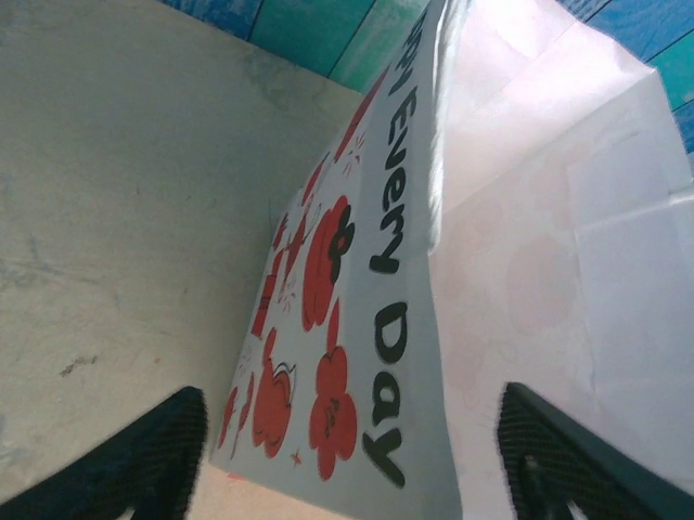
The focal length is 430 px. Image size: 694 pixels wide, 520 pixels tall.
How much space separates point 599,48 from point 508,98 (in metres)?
0.045

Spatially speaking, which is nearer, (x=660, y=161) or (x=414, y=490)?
(x=414, y=490)

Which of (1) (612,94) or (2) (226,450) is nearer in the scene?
(1) (612,94)

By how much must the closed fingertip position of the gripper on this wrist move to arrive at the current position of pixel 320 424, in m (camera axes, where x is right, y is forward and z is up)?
(-0.010, 0.044, -0.021)

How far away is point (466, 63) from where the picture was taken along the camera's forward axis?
0.203 metres

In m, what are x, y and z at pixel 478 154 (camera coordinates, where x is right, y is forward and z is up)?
(0.081, 0.262, 0.066)

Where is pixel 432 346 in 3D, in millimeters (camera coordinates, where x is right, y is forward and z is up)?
(18, 91, -18)

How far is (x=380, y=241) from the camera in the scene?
125 millimetres

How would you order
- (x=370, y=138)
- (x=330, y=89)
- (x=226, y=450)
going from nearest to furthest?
(x=370, y=138), (x=226, y=450), (x=330, y=89)

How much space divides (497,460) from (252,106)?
0.359 metres

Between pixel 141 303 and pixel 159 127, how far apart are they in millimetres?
153

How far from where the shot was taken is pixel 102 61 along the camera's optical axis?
35.1 cm

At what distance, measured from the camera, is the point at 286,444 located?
165 millimetres

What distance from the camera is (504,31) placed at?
0.186 metres

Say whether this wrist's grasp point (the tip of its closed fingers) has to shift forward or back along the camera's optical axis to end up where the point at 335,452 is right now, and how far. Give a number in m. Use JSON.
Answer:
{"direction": "forward", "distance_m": 0.028}

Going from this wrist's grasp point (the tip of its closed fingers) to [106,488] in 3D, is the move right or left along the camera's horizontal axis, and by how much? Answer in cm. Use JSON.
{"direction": "left", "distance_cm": 3.4}

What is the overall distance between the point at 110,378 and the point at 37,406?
0.041 m

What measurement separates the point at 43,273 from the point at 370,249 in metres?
0.263

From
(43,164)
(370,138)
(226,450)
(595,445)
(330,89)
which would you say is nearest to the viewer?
(595,445)

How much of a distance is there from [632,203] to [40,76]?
0.409m

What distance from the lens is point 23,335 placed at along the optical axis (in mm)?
268

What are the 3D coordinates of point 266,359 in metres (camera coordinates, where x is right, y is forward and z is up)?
(-0.044, 0.225, -0.053)

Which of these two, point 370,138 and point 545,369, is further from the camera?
point 545,369

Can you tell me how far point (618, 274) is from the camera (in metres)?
0.194

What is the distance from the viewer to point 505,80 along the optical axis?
21.1cm

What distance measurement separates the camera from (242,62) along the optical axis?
0.419 m

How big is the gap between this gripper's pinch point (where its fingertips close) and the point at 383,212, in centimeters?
5.8
